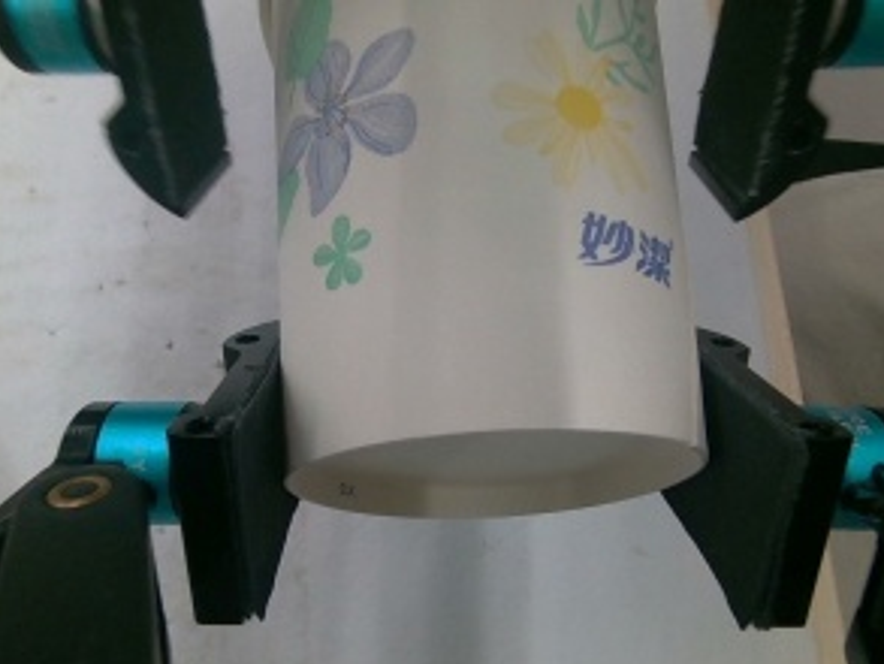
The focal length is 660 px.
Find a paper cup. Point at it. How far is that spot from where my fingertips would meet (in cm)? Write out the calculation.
Where the fingertips would meet: at (475, 405), depth ≈ 11.4 cm
Paper cup: at (493, 369), depth ≈ 6.1 cm
Ahead = object depth - fingertip depth = 6.1 - 11.4 = -5.3 cm
Right of the fingertips ≈ -0.3 cm
Down from the fingertips ≈ -0.7 cm
Straight-line distance = sqrt(ahead^2 + right^2 + down^2) = sqrt((-5.3)^2 + (-0.3)^2 + (-0.7)^2) = 5.4 cm
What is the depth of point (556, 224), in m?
0.064
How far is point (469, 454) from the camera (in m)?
0.068
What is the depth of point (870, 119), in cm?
92.0
